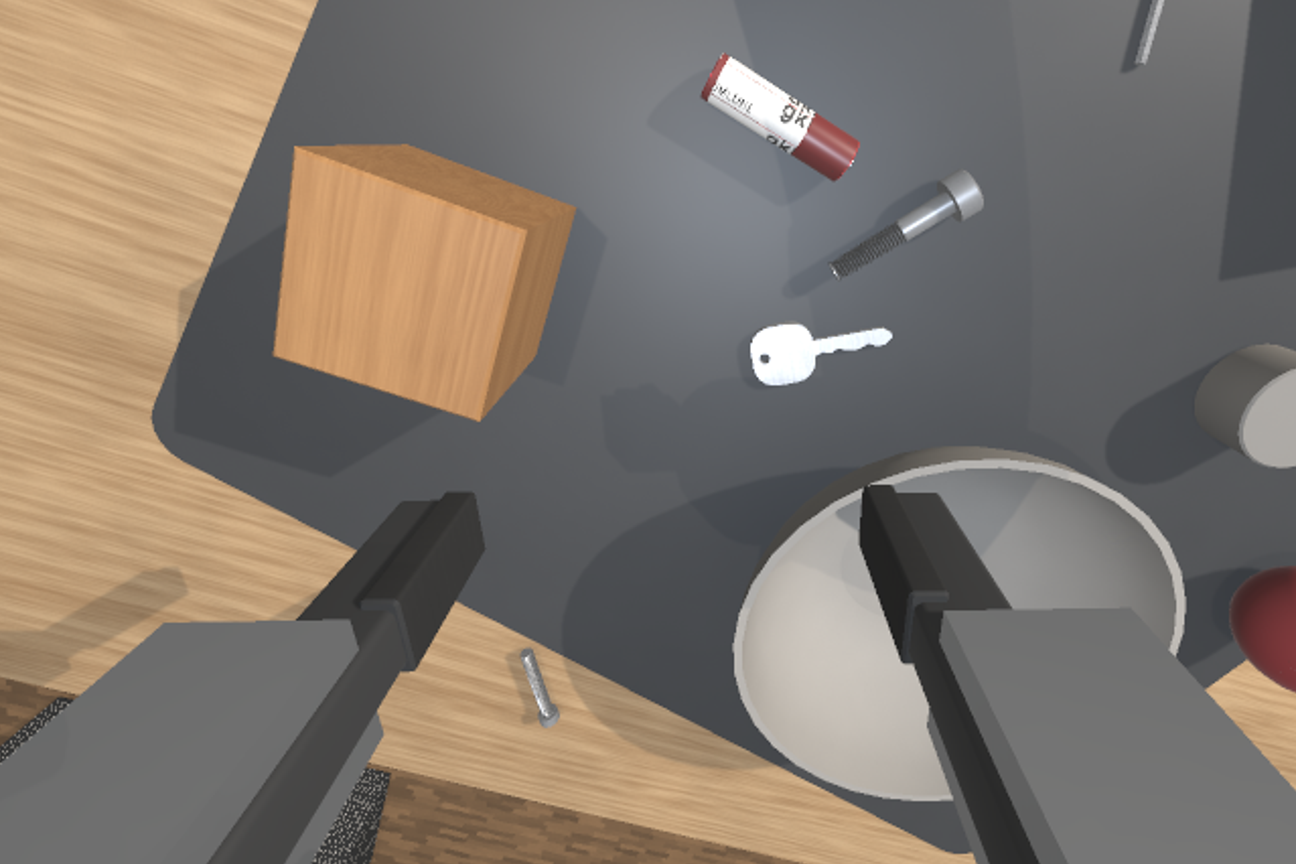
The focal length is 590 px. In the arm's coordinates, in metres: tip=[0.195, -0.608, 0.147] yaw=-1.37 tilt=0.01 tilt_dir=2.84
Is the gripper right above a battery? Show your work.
Battery: at (779, 118)
Spot straight below the gripper: (694, 335)
Offset right in the image ≈ 0.028 m
Offset up in the image ≈ 0.073 m
Image right, in the arm's axes = (cos(yaw), sin(yaw)) = (cos(-1.37), sin(-1.37)) = (0.199, -0.980)
Image up, in the arm's axes = (-sin(yaw), cos(yaw)) = (0.980, 0.199)
Move = offset right * image right + offset up * image up = 0.028 * (0.199, -0.980) + 0.073 * (0.980, 0.199) = (0.077, -0.013) m
New position = tip + move = (0.195, -0.608) + (0.077, -0.013) = (0.272, -0.621) m
Length of the move = sqrt(0.077^2 + (-0.013)^2) = 0.078 m
Lined up (within 0.02 m)? 0.078 >= 0.02, so no
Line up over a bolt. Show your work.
Bolt: at (948, 199)
Spot straight below the gripper: (694, 335)
Offset right in the image ≈ 0.083 m
Offset up in the image ≈ 0.048 m
Image right, in the arm's axes = (cos(yaw), sin(yaw)) = (cos(-1.37), sin(-1.37)) = (0.199, -0.980)
Image up, in the arm's axes = (-sin(yaw), cos(yaw)) = (0.980, 0.199)
Move = offset right * image right + offset up * image up = 0.083 * (0.199, -0.980) + 0.048 * (0.980, 0.199) = (0.064, -0.072) m
New position = tip + move = (0.195, -0.608) + (0.064, -0.072) = (0.259, -0.680) m
Length of the move = sqrt(0.064^2 + (-0.072)^2) = 0.096 m
Already lined up (within 0.02 m)? 0.096 >= 0.02, so no
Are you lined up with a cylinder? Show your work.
Cylinder: at (1276, 404)
Spot straight below the gripper: (694, 335)
Offset right in the image ≈ 0.200 m
Offset up in the image ≈ -0.019 m
Image right, in the arm's axes = (cos(yaw), sin(yaw)) = (cos(-1.37), sin(-1.37)) = (0.199, -0.980)
Image up, in the arm's axes = (-sin(yaw), cos(yaw)) = (0.980, 0.199)
Move = offset right * image right + offset up * image up = 0.200 * (0.199, -0.980) + (-0.019) * (0.980, 0.199) = (0.021, -0.200) m
New position = tip + move = (0.195, -0.608) + (0.021, -0.200) = (0.216, -0.808) m
Length of the move = sqrt(0.021^2 + (-0.200)^2) = 0.201 m
Lined up (within 0.02 m)? 0.201 >= 0.02, so no
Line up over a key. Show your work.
Key: at (802, 349)
Spot straight below the gripper: (694, 335)
Offset right in the image ≈ 0.039 m
Offset up in the image ≈ -0.005 m
Image right, in the arm's axes = (cos(yaw), sin(yaw)) = (cos(-1.37), sin(-1.37)) = (0.199, -0.980)
Image up, in the arm's axes = (-sin(yaw), cos(yaw)) = (0.980, 0.199)
Move = offset right * image right + offset up * image up = 0.039 * (0.199, -0.980) + (-0.005) * (0.980, 0.199) = (0.003, -0.039) m
New position = tip + move = (0.195, -0.608) + (0.003, -0.039) = (0.198, -0.647) m
Length of the move = sqrt(0.003^2 + (-0.039)^2) = 0.039 m
Already lined up (within 0.02 m)? 0.039 >= 0.02, so no
